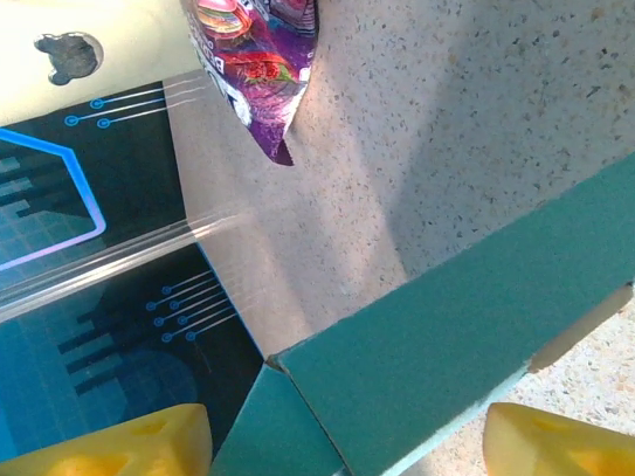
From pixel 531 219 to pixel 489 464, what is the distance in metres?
0.065

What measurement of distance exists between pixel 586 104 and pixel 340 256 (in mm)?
234

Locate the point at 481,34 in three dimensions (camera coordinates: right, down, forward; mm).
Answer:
(62, -77, 173)

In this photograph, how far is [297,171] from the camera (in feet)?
1.210

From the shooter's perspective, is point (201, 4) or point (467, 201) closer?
point (467, 201)

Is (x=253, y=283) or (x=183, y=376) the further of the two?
(x=183, y=376)

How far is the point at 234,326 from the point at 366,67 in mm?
735

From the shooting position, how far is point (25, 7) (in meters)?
0.296

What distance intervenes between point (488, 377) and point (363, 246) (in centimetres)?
23.0

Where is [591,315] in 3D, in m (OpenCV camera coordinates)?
(0.066, 0.019, 0.106)

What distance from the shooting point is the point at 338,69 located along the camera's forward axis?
0.265 metres

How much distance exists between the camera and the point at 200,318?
900 mm

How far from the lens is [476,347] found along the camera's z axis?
0.098m

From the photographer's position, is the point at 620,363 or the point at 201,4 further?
the point at 201,4

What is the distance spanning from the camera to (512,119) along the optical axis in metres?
0.175

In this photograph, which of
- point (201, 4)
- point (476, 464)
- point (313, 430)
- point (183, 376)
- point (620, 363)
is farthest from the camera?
point (183, 376)

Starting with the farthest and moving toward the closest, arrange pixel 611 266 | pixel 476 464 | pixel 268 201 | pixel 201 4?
pixel 268 201 → pixel 476 464 → pixel 201 4 → pixel 611 266

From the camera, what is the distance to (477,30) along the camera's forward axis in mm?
174

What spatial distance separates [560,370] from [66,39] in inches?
14.37

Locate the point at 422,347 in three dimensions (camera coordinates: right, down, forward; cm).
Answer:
(2.3, 2.4, 9.7)

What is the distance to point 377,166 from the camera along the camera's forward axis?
27.0 centimetres

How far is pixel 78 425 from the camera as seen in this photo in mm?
769

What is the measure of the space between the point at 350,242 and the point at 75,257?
728 mm
